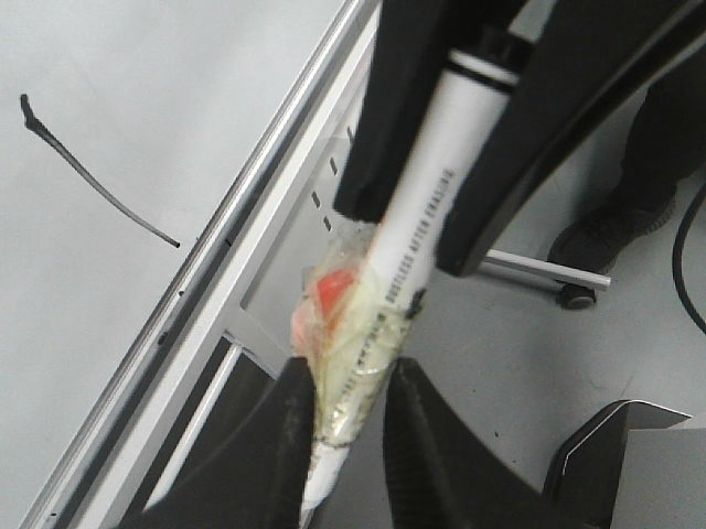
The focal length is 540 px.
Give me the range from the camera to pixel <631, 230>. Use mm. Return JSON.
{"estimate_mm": 1087}

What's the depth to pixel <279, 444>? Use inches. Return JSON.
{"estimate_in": 3.5}

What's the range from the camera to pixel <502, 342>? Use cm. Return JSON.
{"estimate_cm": 109.5}

